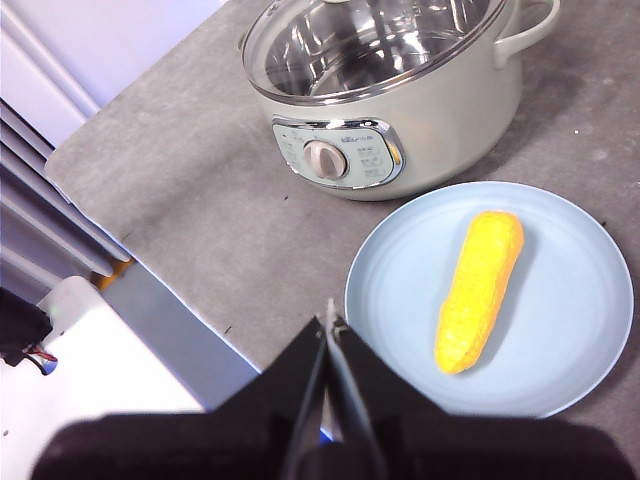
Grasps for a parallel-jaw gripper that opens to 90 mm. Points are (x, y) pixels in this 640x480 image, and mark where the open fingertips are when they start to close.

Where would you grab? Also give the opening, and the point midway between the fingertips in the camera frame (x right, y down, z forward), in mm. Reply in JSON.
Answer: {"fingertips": [[442, 289], [519, 308]], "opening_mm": 57, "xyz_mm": [114, 46, 340]}

